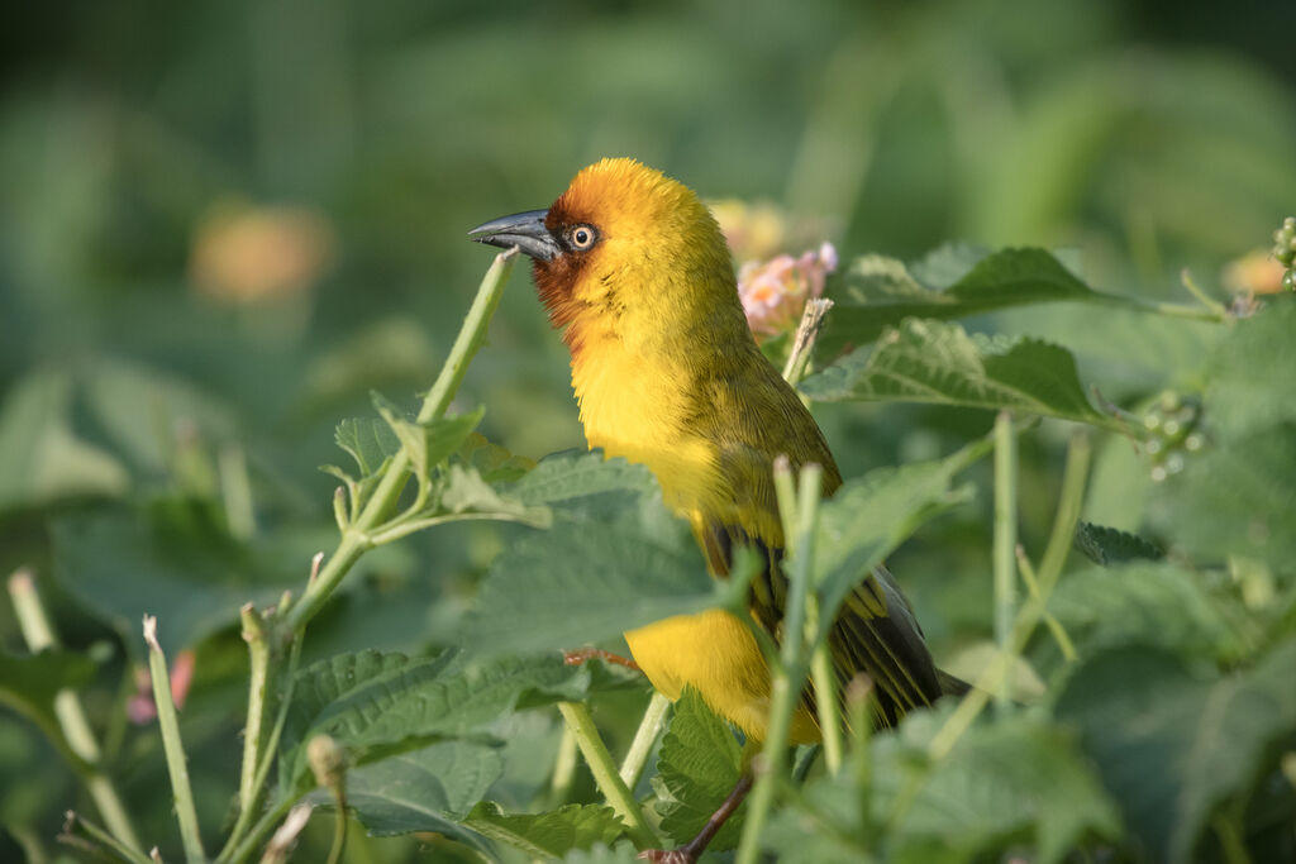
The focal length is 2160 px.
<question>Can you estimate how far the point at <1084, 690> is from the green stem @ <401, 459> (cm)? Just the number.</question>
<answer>10.4</answer>
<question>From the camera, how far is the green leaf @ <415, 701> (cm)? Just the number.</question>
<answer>32.8</answer>
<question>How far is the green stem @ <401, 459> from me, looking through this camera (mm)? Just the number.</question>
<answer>320</answer>
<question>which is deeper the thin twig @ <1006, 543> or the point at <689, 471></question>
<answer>point at <689, 471></answer>
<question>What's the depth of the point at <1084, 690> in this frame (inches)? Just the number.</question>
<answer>11.4</answer>
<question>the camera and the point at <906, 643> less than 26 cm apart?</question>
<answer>No.</answer>
